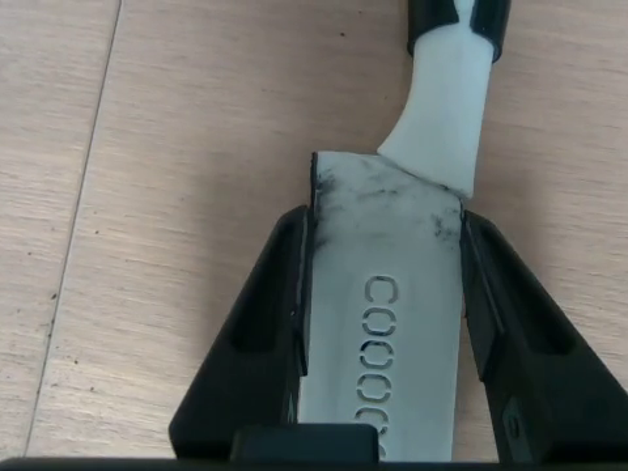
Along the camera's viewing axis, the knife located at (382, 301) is 0.12 meters out.
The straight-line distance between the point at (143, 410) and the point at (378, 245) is 0.09 meters.
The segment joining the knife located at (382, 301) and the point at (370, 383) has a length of 0.02 meters.
